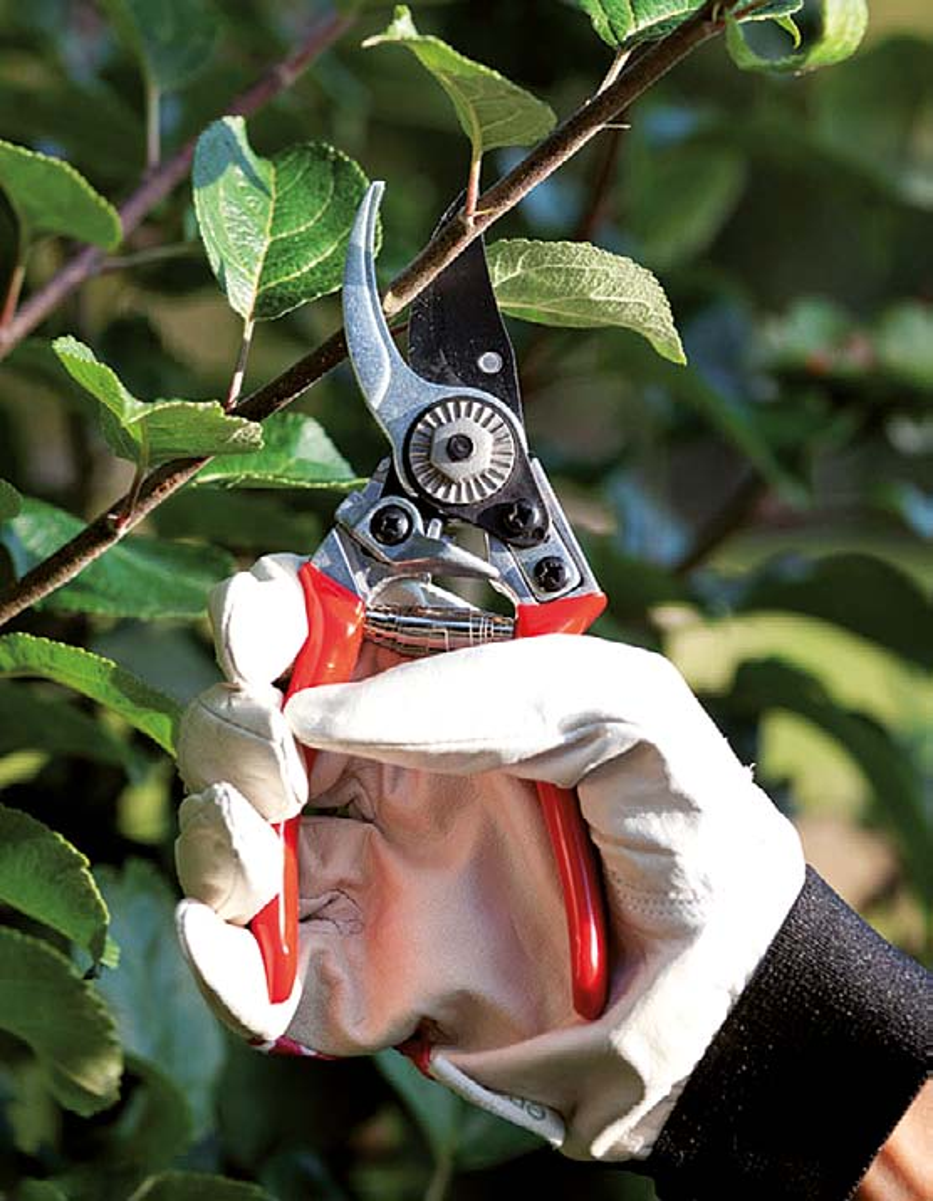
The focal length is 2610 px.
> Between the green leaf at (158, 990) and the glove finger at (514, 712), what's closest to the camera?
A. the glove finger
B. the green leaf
A
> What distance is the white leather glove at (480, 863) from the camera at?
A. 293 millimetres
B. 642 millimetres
B
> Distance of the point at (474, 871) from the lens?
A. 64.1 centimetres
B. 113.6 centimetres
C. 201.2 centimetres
A
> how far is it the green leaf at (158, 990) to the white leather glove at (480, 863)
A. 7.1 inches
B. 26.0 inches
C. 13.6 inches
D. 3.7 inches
A
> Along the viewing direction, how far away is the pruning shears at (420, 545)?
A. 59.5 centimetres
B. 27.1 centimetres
A
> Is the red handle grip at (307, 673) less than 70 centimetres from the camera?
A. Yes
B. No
A
